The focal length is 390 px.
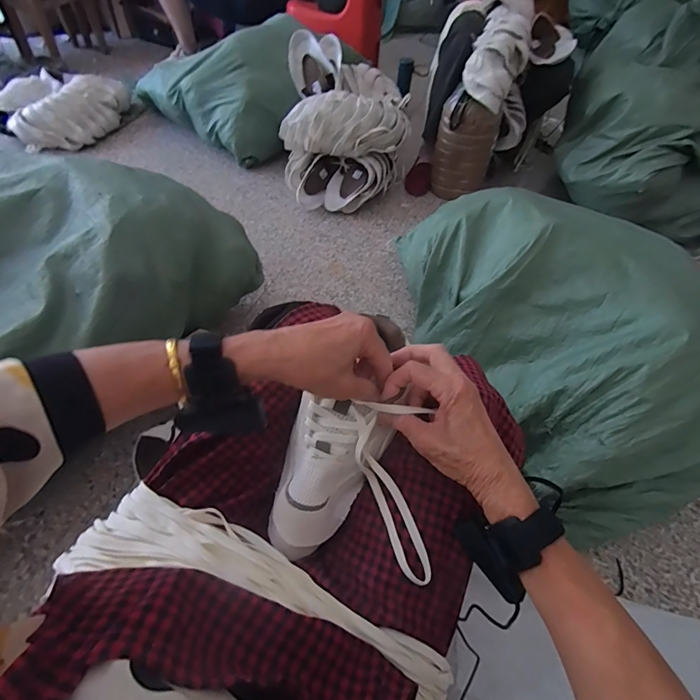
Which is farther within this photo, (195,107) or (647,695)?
(195,107)

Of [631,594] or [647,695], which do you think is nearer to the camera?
[647,695]

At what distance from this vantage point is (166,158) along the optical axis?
148.0 cm

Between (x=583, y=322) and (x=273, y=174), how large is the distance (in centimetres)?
120.0

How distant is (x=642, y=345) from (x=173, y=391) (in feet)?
2.496

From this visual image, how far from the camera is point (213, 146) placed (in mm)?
1507

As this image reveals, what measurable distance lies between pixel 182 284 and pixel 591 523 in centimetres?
85.9

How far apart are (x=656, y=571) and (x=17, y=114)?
2.230 meters

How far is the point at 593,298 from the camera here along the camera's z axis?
75.5cm

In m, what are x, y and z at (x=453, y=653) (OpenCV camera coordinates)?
(0.168, 0.489, 0.636)

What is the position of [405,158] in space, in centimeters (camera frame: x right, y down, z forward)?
(21.6, -74.2, 152.7)

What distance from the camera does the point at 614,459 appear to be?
0.655 m

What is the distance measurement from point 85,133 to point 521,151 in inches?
65.14

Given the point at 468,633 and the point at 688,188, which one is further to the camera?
the point at 688,188

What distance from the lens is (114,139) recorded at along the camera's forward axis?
151.1cm

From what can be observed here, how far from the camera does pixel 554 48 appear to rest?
1.236 m

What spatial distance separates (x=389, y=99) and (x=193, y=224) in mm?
947

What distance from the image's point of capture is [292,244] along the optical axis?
1242 millimetres

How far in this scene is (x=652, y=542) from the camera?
0.769 meters

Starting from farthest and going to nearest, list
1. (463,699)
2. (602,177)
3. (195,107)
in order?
(195,107), (602,177), (463,699)

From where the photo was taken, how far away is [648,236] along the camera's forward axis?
0.852 metres

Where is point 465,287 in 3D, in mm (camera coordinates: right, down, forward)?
(249, -134, 849)

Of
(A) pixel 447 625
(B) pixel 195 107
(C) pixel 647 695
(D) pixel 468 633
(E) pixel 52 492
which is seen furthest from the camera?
(B) pixel 195 107
